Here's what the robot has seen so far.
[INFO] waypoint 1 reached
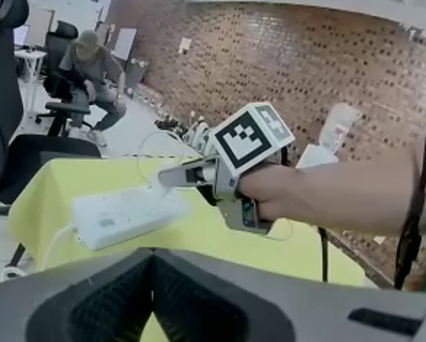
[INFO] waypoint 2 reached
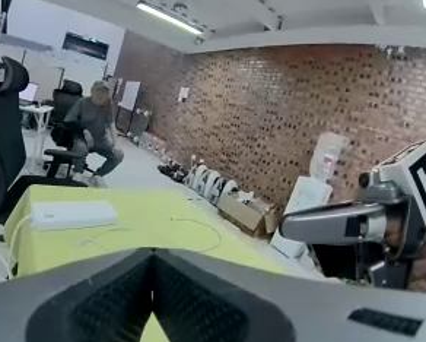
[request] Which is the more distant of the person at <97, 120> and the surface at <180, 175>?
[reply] surface at <180, 175>
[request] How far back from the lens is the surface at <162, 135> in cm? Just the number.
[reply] 486
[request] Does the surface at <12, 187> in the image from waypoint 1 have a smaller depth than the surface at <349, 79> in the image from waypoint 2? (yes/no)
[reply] yes
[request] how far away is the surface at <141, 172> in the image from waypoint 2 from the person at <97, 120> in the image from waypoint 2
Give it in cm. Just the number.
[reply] 144
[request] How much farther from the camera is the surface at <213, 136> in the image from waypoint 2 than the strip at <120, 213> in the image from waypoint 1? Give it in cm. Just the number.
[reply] 345
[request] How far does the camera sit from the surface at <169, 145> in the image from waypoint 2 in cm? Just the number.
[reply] 462
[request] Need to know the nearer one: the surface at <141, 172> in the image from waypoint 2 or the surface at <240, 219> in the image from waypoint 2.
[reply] surface at <240, 219> in the image from waypoint 2
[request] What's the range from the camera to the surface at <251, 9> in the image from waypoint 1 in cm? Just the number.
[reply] 295
